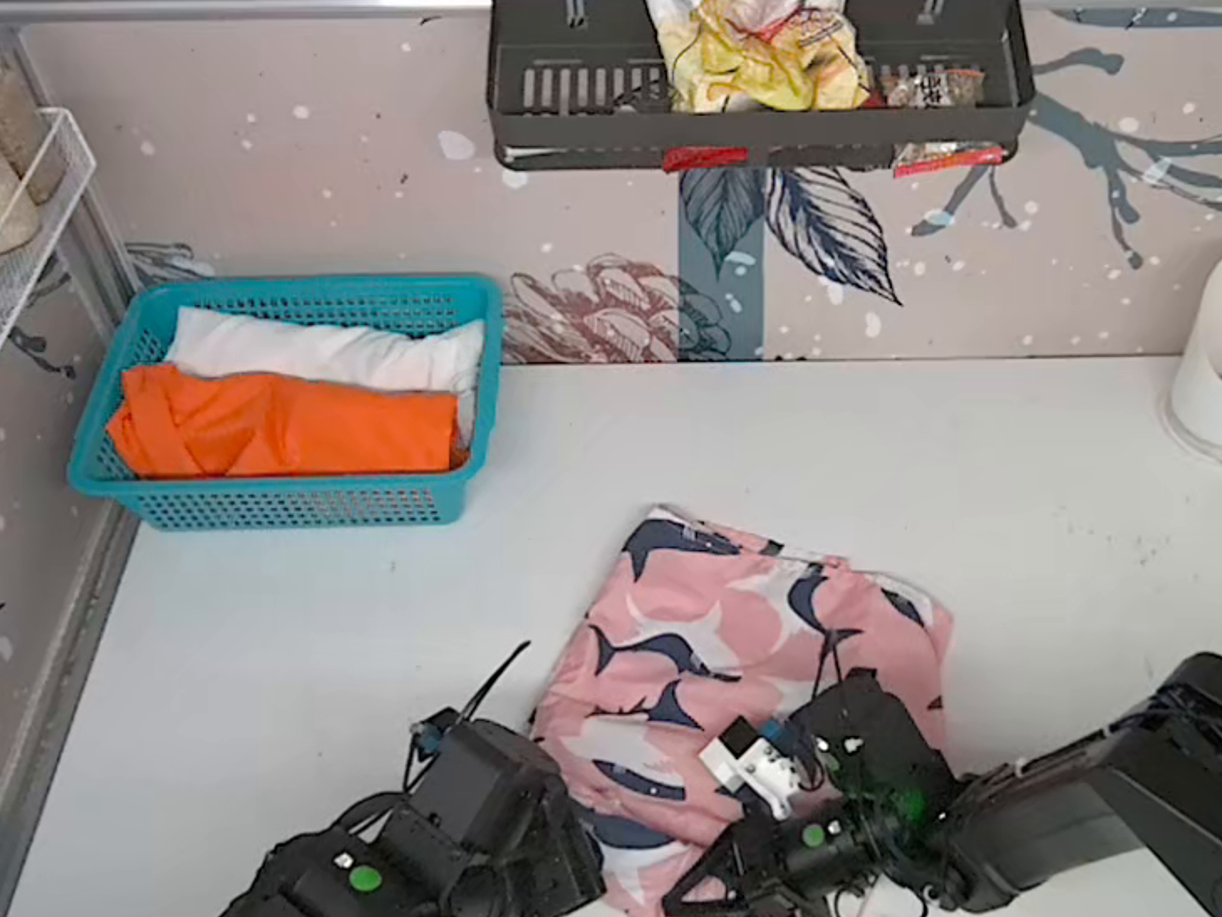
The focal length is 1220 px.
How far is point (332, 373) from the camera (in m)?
1.160
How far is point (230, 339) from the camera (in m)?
1.162
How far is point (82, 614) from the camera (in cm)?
112.8
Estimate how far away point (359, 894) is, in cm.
58.9
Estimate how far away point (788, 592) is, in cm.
104.8
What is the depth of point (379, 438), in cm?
108.8
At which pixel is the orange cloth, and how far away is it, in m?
(165, 419), 1.081 m
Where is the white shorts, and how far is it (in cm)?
(446, 364), 113.9 cm
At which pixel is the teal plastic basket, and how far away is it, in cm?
(324, 401), 111.8 cm
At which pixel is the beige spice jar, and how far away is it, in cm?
(9, 113), 86.5 cm
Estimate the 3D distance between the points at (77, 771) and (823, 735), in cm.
60.6
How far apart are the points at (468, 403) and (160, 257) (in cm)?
35.0
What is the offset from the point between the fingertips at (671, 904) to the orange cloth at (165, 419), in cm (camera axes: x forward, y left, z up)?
20.5, 45.0, 35.7
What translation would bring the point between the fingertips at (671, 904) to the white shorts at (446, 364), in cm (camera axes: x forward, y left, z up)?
26.3, 21.1, 41.1
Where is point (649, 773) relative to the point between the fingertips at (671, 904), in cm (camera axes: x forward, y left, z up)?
6.5, 1.7, 7.8
